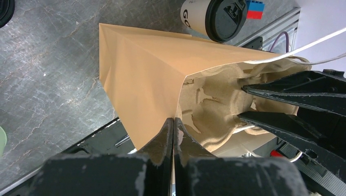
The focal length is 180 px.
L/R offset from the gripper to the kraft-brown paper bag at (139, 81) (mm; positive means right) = -37
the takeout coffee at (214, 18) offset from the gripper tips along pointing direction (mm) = 214
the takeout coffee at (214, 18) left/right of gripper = right
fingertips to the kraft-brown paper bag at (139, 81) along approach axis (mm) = 52
